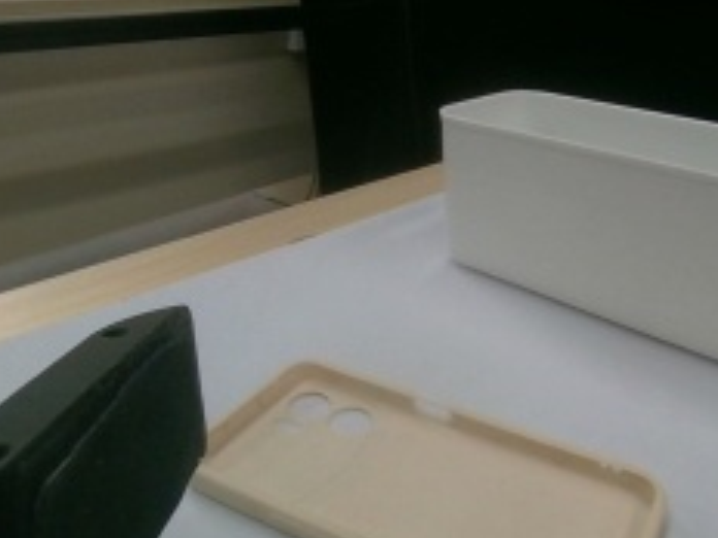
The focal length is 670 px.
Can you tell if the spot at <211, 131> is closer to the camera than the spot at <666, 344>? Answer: Nope.
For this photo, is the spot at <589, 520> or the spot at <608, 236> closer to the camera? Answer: The spot at <589, 520>.
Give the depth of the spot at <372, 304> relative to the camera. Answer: 375 mm.
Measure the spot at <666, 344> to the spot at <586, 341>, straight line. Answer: 41 mm.
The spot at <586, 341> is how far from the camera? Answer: 333 mm.
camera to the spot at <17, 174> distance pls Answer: 1399 mm.
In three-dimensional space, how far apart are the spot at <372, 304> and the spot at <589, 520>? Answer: 178 mm.
